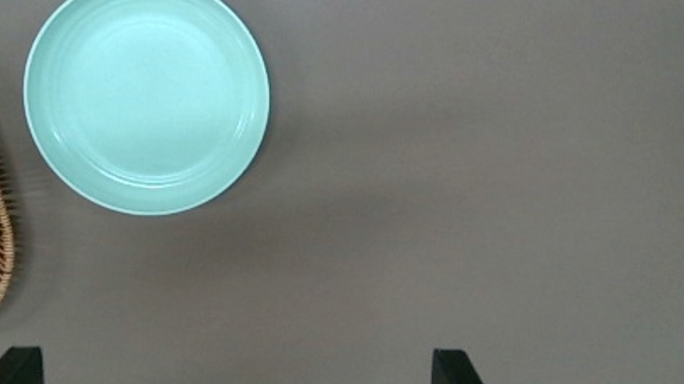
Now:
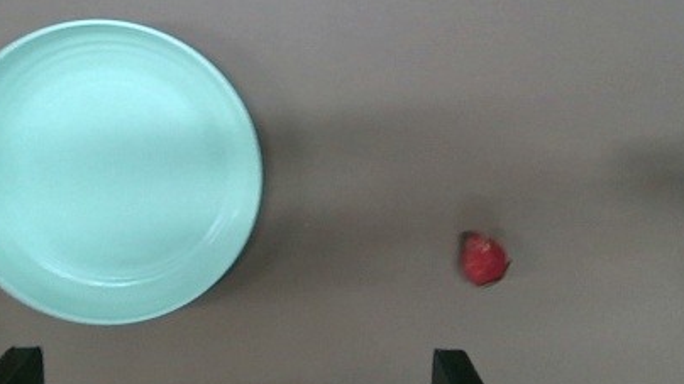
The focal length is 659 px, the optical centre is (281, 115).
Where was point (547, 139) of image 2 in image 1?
[495, 64]
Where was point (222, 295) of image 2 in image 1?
[240, 194]
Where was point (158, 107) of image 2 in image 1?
[187, 44]
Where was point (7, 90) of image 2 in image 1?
[70, 32]
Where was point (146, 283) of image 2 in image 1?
[180, 183]
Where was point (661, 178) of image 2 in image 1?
[587, 94]
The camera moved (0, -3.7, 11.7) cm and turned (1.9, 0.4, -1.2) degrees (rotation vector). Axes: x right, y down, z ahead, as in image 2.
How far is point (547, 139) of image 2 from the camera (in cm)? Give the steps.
Same point in image 1: (495, 64)
Lens distortion: small
Corrected for the turn = (495, 64) rotated by (-1.9, -0.4, 1.2) degrees = (490, 90)
Shift in x = 490 - 547 = -57 px
Pixels from centre = 490 - 281 = 209 px
Depth = (focal length · move right - pixels from centre · move ahead) / shift = (659 · 0 - 209 · 11.7) / (-57) = (0 - 2445.3) / (-57) = -2445.3 / (-57) = 42.9 cm
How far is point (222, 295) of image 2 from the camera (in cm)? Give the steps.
Same point in image 1: (240, 194)
Lens distortion: small
Corrected for the turn = (240, 194) rotated by (-1.9, -0.4, 1.2) degrees = (233, 215)
Shift in y = 215 - 295 = -80 px
Pixels from centre = 215 - 115 = 100 px
Depth = (focal length · move down - pixels from centre · move ahead) / shift = (659 · (-3.7) - 100 · 11.7) / (-80) = (-2438.3 - 1170) / (-80) = -3608.3 / (-80) = 45.1 cm
